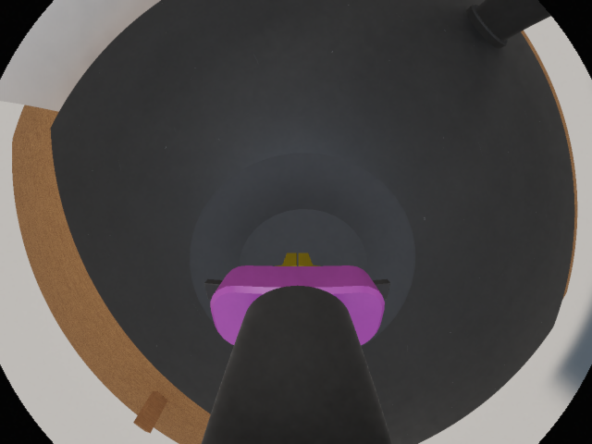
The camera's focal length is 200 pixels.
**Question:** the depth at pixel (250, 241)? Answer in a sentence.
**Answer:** It's about 176 millimetres away.

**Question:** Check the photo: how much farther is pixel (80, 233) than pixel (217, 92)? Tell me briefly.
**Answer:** By about 26 millimetres.

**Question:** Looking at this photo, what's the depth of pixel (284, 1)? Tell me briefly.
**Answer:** 134 millimetres or so.

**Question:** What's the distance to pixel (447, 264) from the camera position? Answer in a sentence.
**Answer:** I'd say 184 millimetres.

